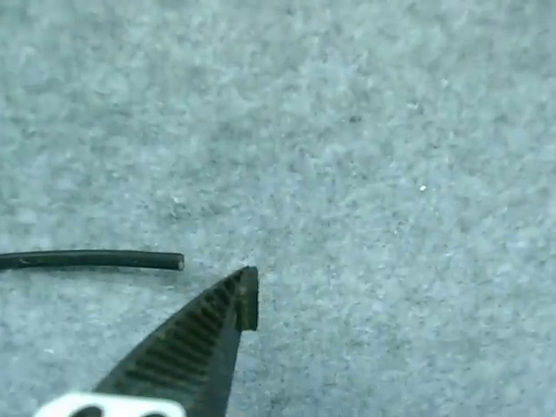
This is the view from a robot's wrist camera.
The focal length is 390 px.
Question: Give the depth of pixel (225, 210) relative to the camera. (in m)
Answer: 0.130 m.

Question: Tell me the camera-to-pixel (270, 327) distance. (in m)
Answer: 0.140 m.

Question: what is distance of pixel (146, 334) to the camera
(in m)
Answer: 0.136 m.

